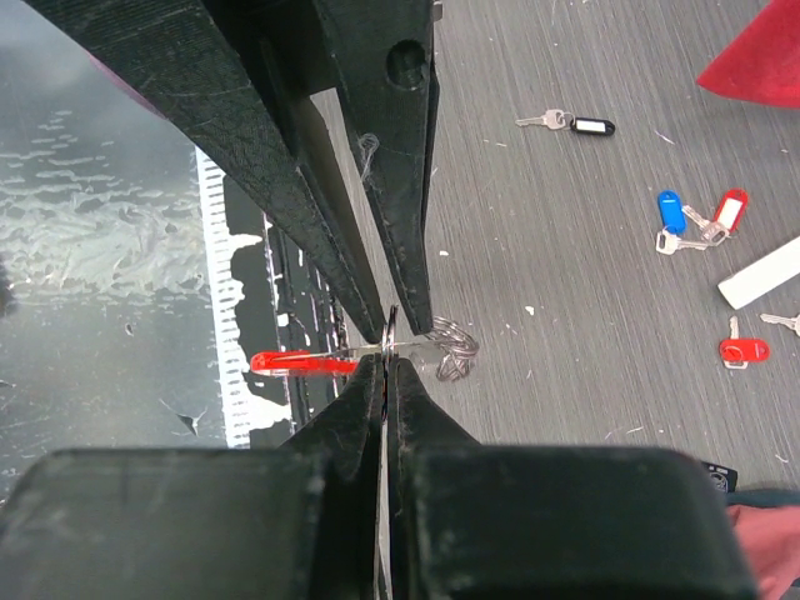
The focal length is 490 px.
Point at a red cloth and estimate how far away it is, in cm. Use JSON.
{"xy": [756, 69], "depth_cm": 37.1}
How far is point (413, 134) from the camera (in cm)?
10.2
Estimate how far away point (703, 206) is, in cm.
50.8
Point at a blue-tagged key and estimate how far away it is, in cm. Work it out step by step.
Pixel: (673, 218)
Opposite edges: (666, 190), (678, 233)
Size in pixels = √((678 − 666)² + (233 − 190)²) = 45 px
Physical size ≈ 4.8 cm
Depth = focal length × physical size ÷ size in pixels = 490 × 4.8 ÷ 45 = 52.3 cm
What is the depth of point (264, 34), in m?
0.106
